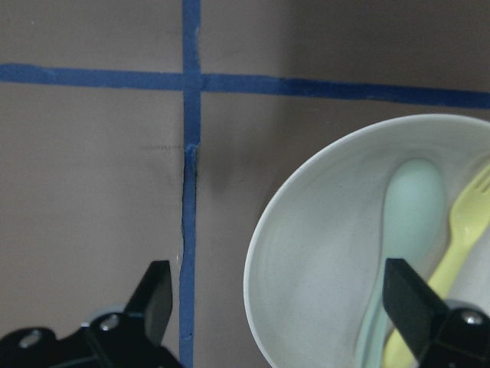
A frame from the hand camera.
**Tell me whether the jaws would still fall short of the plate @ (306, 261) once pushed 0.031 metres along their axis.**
Yep

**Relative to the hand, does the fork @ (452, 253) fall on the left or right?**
Right

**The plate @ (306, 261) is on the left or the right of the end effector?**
Right

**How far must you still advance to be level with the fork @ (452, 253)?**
63 millimetres

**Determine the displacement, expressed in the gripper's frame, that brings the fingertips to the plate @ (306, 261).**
Right by 23 millimetres, then down by 29 millimetres, then forward by 74 millimetres

